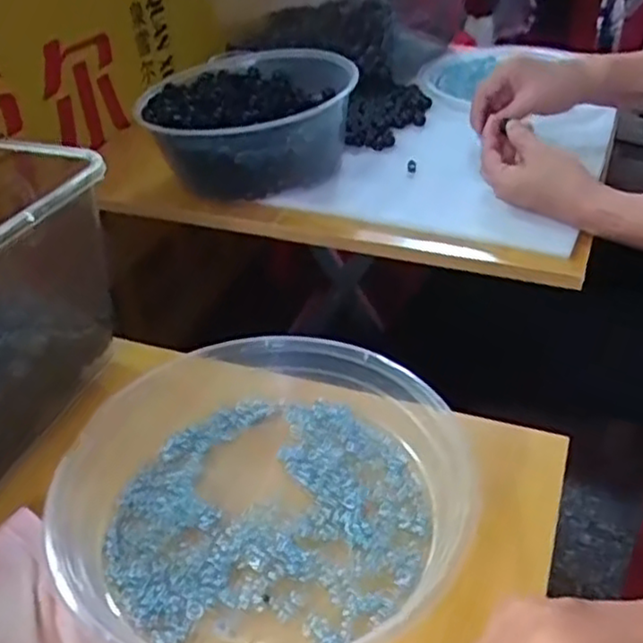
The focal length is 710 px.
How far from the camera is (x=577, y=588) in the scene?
90.9 centimetres

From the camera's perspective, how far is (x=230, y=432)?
0.416m

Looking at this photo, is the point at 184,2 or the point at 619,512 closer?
the point at 619,512

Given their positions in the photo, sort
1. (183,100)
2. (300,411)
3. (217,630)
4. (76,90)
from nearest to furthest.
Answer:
(217,630) → (300,411) → (183,100) → (76,90)

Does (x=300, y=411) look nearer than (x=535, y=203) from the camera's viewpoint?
Yes

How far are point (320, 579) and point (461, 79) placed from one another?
748mm

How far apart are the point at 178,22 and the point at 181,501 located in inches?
40.42

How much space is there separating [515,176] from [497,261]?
0.081 meters

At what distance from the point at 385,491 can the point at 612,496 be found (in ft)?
2.562

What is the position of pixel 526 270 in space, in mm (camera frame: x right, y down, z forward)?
(180, -45, 623)

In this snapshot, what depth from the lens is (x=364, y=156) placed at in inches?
30.95

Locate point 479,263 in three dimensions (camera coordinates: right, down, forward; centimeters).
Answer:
(14.2, -5.2, 63.8)

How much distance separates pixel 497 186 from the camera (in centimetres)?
68.5

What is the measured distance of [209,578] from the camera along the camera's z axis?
0.336 m

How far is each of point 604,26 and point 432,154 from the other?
82.38 inches

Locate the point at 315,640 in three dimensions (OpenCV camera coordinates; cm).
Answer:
(-0.3, 14.1, 31.0)

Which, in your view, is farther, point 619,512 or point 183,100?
point 619,512

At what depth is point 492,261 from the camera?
63.5 centimetres

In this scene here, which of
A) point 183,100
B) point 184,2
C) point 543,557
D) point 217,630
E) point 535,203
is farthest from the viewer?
point 184,2

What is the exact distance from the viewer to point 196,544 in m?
0.351

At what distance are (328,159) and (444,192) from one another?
12.7cm

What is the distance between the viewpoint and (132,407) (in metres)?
0.412

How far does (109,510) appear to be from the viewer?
0.368m
